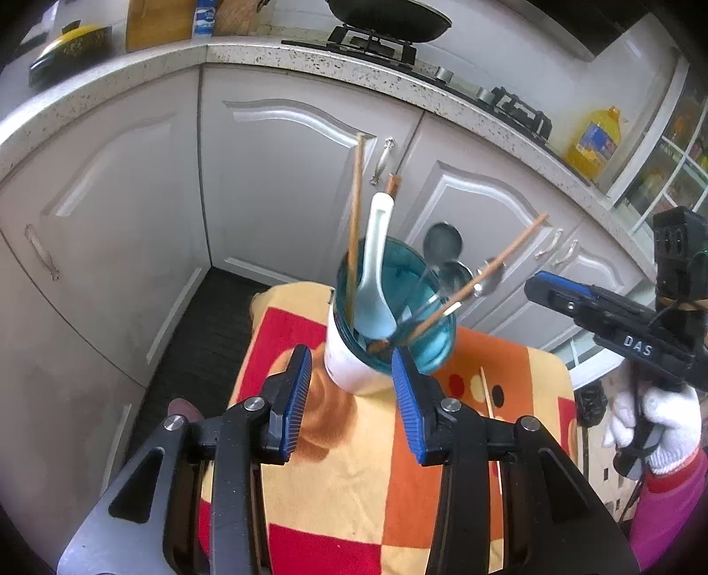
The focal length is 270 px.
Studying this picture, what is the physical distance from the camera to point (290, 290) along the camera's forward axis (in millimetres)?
360

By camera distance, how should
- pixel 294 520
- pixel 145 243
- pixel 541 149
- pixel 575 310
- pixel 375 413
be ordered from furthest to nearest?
1. pixel 145 243
2. pixel 541 149
3. pixel 375 413
4. pixel 294 520
5. pixel 575 310

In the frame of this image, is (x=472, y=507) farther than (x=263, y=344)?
No

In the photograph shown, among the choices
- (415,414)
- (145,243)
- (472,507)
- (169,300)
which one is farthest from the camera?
(169,300)

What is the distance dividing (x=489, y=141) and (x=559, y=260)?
0.390m

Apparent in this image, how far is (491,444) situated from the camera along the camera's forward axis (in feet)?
0.193

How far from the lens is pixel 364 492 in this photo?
9.14 inches

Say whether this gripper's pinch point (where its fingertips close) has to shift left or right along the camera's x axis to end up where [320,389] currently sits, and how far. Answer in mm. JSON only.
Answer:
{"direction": "left", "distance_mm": 34}

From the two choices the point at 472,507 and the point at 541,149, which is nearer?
the point at 472,507

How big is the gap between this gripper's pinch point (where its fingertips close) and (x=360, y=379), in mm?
118

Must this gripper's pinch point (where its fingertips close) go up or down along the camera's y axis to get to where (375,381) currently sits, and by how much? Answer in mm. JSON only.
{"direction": "down", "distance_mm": 47}

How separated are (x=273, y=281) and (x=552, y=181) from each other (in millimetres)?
803

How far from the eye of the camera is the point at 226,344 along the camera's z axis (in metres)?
0.745

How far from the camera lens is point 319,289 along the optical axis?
0.372 meters

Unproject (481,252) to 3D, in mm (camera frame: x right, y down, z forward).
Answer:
(321, -89, 610)

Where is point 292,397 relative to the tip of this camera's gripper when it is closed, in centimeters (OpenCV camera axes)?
(-1.9, 0.1, -4.6)

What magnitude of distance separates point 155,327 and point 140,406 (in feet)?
0.786

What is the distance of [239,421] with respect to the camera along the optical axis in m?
0.068

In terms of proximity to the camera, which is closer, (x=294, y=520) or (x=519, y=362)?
(x=294, y=520)

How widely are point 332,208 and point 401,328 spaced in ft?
1.326

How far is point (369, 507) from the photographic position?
0.223m

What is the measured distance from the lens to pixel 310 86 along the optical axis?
1.262 ft

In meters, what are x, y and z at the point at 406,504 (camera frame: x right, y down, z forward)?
(0.063, 0.242, 0.231)

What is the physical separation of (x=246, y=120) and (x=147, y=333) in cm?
55.3

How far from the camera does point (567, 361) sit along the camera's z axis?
2.735 feet

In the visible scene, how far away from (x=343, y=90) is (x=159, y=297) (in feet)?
2.066

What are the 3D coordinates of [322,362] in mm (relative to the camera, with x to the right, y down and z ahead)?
(-33, 87, 313)
